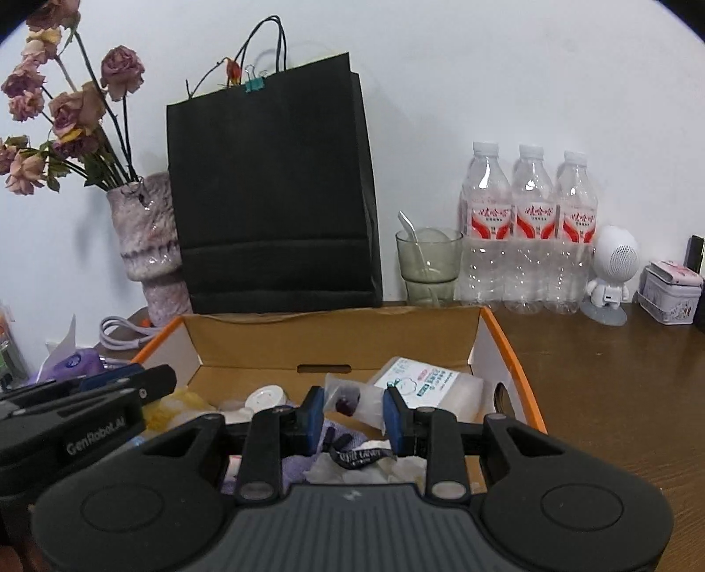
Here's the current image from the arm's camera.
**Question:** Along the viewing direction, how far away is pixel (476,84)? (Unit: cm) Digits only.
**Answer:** 31.9

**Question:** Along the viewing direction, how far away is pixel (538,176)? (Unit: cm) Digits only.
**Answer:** 33.2

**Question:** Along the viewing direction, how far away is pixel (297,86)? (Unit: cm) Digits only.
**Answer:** 27.6

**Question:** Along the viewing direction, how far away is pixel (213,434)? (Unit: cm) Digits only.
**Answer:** 7.7

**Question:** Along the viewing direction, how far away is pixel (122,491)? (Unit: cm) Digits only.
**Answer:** 4.5

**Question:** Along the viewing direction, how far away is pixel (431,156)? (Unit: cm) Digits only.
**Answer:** 38.4

